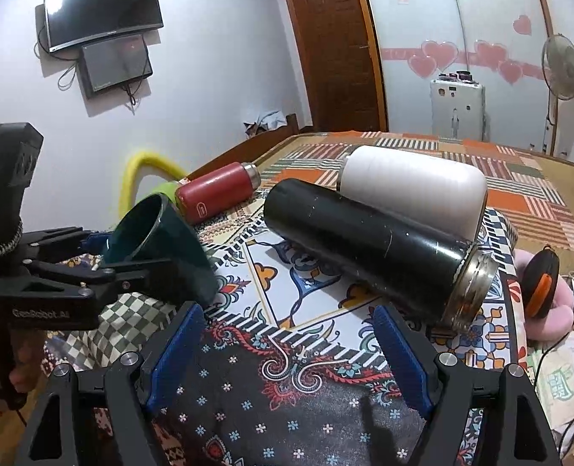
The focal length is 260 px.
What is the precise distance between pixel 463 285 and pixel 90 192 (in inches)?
54.26

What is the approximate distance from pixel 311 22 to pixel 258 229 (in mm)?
2771

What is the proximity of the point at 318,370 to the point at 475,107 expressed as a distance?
5.608 ft

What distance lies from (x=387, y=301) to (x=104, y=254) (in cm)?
21.9

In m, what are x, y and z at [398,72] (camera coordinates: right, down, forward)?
(0.834, -1.216, 1.572)

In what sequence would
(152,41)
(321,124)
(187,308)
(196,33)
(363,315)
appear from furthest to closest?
(321,124)
(196,33)
(152,41)
(363,315)
(187,308)

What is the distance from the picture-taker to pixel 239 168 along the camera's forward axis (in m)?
0.37

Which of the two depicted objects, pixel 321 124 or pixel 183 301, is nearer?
pixel 183 301

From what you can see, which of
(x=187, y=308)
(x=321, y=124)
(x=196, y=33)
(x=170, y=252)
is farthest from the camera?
(x=321, y=124)

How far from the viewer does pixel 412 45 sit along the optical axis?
1379mm

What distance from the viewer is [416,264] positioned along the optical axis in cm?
14.0

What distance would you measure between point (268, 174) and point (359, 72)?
1.96 metres

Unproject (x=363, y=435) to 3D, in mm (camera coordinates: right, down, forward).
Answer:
(42, 110, 106)

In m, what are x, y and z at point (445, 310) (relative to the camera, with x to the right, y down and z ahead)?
(0.091, 0.044, 0.125)

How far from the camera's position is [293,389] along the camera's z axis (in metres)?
0.14

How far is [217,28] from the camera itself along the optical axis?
146.1cm

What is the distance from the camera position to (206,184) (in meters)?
0.34

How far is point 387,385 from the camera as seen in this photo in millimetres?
129

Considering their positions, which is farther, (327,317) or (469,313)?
(327,317)

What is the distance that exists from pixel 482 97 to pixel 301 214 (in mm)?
1681

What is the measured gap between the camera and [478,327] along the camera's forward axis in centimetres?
14.1

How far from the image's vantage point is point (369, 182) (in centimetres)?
21.7

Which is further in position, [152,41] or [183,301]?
[152,41]
